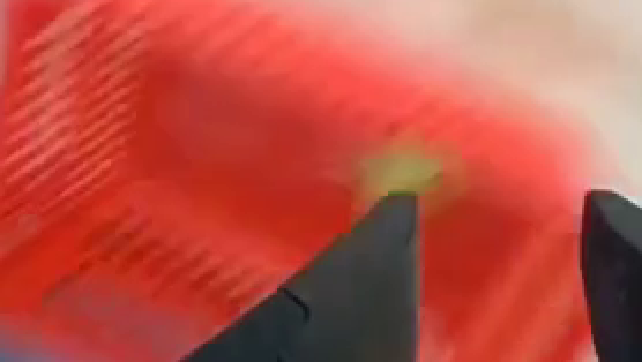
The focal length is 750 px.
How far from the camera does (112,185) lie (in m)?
0.253

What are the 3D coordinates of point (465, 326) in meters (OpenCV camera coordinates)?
(0.048, 0.047, 0.248)

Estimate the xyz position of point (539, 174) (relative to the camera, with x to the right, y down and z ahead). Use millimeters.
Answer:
(63, -2, 209)

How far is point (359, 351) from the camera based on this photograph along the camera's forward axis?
0.216 feet

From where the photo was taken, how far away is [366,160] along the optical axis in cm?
22.8

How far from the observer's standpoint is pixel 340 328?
0.068 m

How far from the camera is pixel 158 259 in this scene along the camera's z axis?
0.258 meters

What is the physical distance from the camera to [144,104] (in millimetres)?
239

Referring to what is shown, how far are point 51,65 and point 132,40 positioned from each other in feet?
0.095

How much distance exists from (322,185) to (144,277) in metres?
0.065

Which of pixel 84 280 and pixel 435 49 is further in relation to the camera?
pixel 84 280

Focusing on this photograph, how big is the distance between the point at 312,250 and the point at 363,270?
175 millimetres

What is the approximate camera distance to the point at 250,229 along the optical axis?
0.255 metres

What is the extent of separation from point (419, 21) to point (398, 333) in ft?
0.454

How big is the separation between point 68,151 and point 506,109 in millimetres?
124

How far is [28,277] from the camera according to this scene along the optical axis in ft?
0.752

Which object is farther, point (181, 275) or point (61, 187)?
point (181, 275)

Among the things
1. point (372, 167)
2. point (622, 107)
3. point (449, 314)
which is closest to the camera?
point (622, 107)

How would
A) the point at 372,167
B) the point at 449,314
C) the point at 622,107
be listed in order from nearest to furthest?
the point at 622,107
the point at 372,167
the point at 449,314

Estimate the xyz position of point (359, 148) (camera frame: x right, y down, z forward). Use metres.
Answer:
(0.012, -0.010, 0.228)

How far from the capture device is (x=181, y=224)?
0.852 ft
